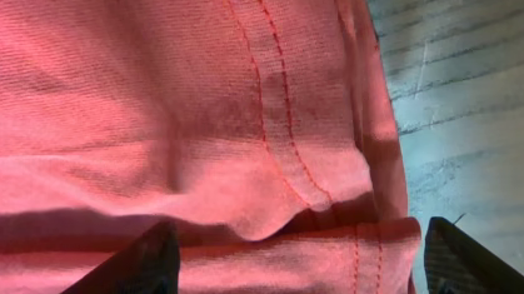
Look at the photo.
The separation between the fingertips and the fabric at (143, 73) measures 0.054 meters.
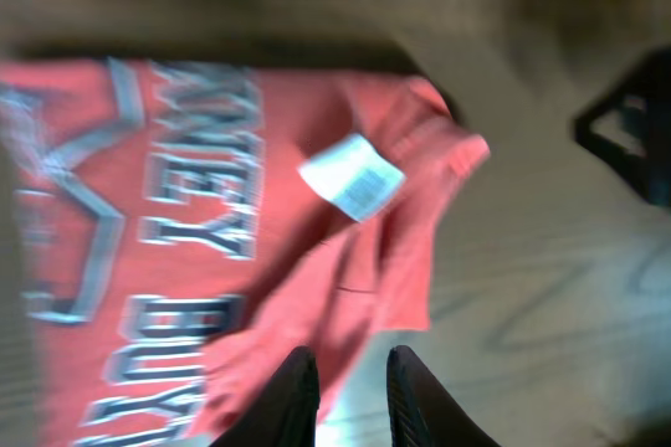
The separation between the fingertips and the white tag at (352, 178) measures 0.110 meters.
